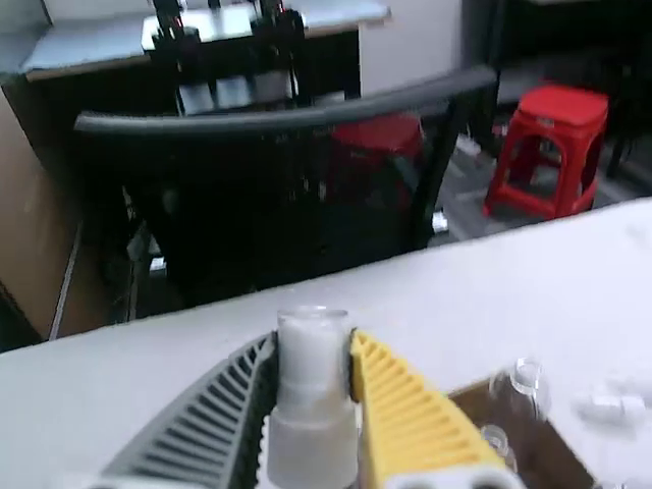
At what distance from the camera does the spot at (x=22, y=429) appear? Approx. 45.3cm.
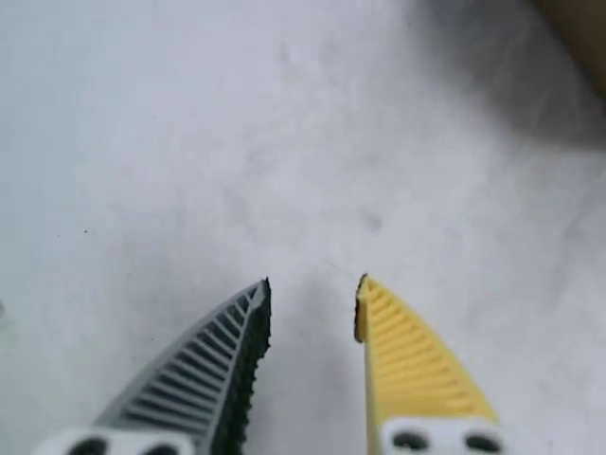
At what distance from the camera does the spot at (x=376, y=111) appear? Approx. 19.5cm.
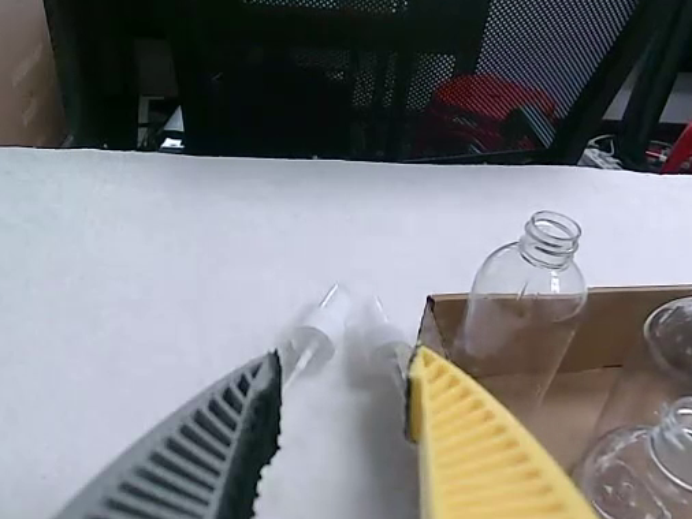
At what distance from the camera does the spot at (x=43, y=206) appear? Approx. 44.4cm.
